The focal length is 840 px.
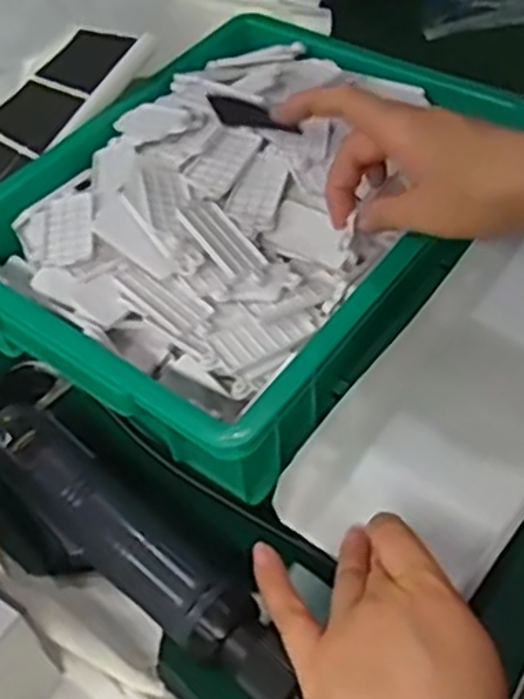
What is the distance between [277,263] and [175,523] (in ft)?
0.553

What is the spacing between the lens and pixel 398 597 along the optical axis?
14.48 inches

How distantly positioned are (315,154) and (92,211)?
0.481 feet

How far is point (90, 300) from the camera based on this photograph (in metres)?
0.505

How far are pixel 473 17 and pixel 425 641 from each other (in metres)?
1.849

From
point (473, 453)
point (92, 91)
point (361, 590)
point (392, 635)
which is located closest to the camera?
point (392, 635)

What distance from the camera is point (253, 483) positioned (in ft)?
1.562

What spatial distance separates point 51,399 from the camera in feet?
1.662

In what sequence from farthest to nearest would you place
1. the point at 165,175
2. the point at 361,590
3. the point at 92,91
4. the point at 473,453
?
1. the point at 92,91
2. the point at 165,175
3. the point at 473,453
4. the point at 361,590

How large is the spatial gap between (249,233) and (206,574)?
0.207 metres

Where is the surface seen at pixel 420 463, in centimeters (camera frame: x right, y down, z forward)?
(9.0, 6.4, 48.7)

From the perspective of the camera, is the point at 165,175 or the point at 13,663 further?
the point at 165,175

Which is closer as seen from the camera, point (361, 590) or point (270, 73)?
point (361, 590)

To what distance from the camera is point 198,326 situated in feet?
1.602

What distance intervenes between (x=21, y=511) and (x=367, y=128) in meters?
0.278

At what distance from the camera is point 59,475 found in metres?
0.470

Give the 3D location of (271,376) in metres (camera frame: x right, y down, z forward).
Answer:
(0.005, 0.015, 0.477)

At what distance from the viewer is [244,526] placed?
18.25 inches

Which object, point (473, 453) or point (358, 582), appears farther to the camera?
point (473, 453)

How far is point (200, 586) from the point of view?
1.386 feet

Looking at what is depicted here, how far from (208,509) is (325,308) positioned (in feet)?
0.430

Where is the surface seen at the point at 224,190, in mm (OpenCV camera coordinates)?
(-24, -102, 536)

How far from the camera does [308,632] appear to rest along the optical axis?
388mm
